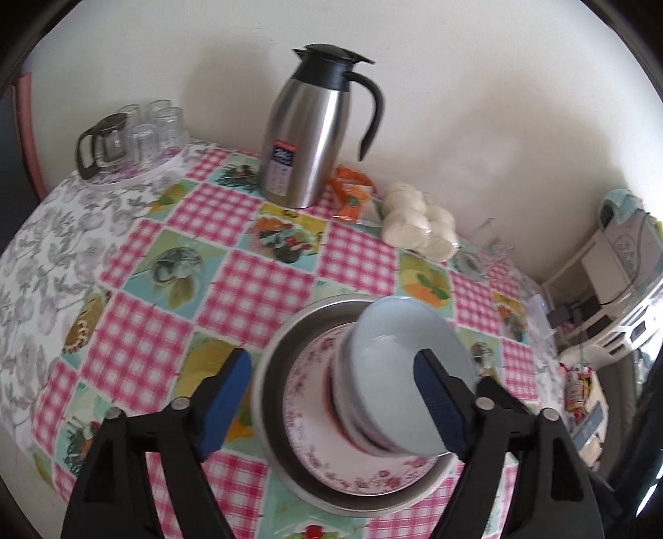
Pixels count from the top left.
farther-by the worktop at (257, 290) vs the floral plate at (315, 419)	9.8 cm
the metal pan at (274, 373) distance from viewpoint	21.1 cm
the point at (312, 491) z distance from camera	15.9 cm
